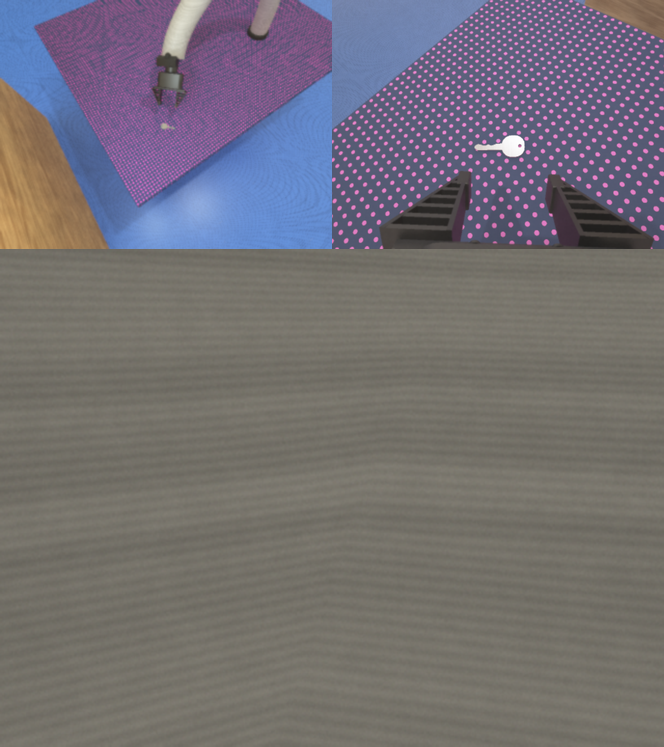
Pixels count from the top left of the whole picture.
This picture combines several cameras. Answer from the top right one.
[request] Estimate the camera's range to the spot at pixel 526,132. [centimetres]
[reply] 23.8 centimetres
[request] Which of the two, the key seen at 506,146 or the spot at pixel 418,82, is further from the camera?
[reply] The spot at pixel 418,82
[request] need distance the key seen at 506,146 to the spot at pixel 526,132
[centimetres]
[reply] 2.6 centimetres
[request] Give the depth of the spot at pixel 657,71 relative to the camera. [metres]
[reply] 0.254 metres
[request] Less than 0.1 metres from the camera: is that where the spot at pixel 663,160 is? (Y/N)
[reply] N
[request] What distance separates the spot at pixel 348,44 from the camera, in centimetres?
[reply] 126.9 centimetres
